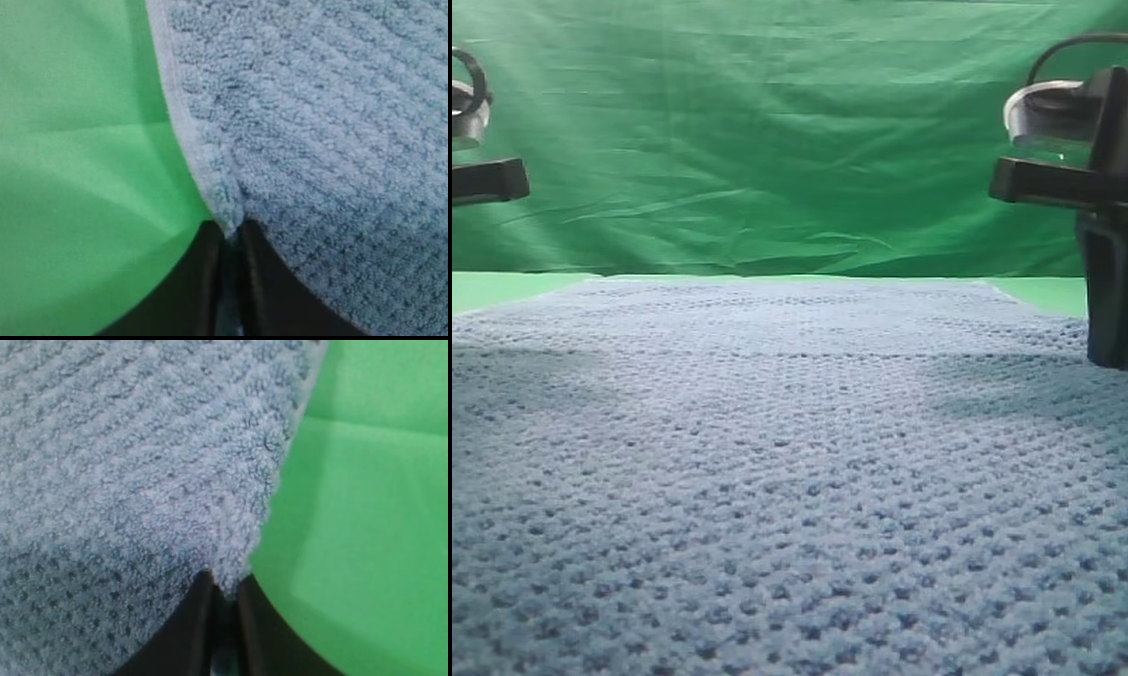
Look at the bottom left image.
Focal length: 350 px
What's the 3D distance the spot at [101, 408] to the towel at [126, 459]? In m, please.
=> 0.018 metres
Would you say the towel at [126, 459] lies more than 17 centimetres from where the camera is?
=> no
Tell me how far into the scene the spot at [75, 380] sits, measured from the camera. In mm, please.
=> 115 millimetres
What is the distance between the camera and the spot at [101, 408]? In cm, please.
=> 11.6 centimetres
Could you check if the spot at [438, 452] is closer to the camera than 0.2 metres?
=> yes
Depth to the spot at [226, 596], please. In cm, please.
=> 10.4 centimetres
